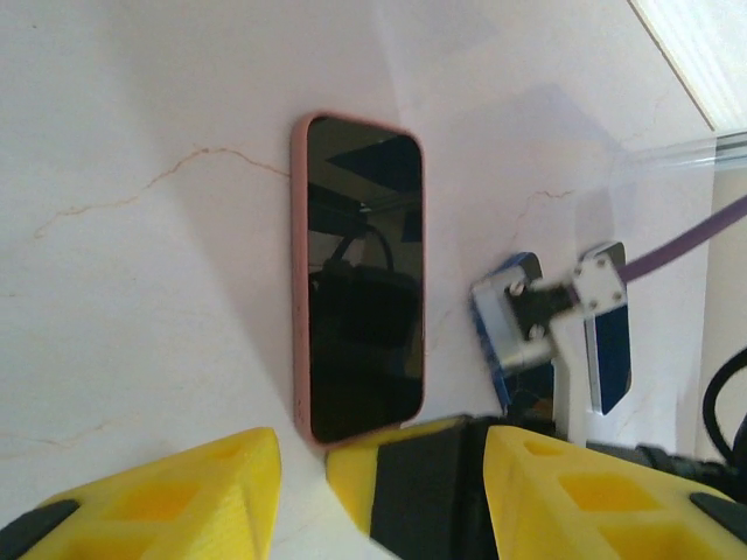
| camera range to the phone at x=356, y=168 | 0.21 metres |
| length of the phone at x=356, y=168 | 0.15 metres |
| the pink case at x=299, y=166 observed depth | 0.19 metres |
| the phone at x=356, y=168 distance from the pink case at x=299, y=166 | 0.03 metres |
